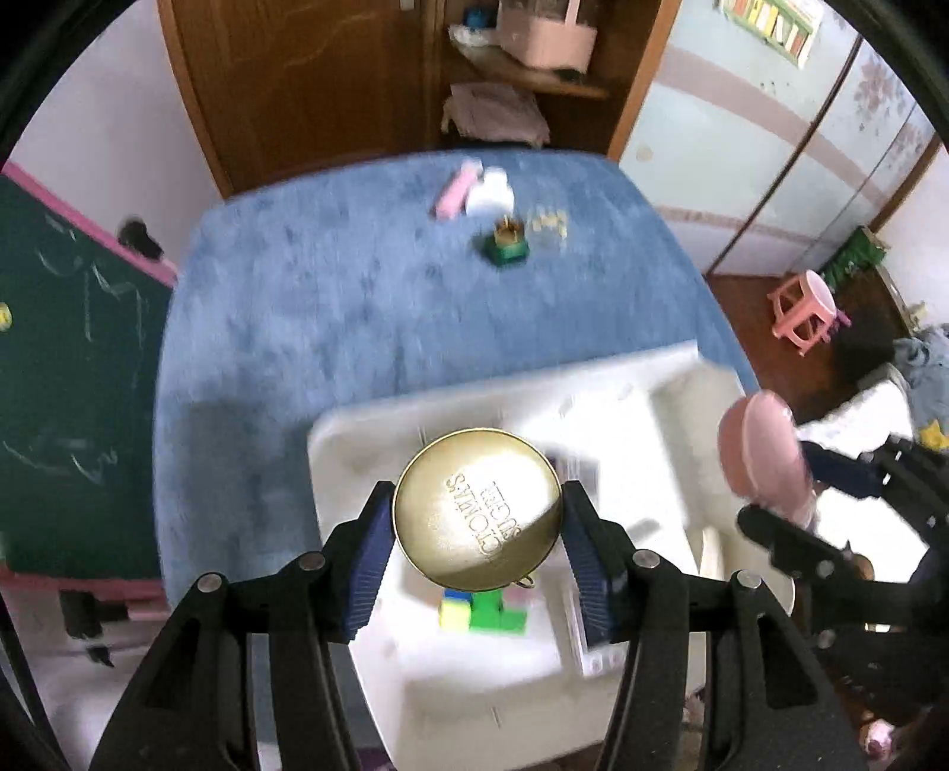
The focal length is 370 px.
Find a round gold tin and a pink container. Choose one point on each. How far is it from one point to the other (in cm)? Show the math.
Round gold tin: pixel (478, 519), depth ≈ 9.9 cm
Pink container: pixel (763, 463), depth ≈ 10.2 cm
Difference across the image ≈ 10.5 cm
Depth difference = 10.2 - 9.9 = 0.3 cm
Straight-line distance = √(difference across the image² + depth difference²) = √(10.5² + 0.3²) = 10.5 cm
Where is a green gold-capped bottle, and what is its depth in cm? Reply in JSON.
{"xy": [506, 245], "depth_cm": 32.8}
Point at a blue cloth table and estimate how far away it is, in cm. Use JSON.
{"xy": [333, 309], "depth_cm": 31.9}
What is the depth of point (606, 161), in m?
0.464
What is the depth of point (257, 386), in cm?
28.4
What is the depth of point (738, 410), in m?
0.111
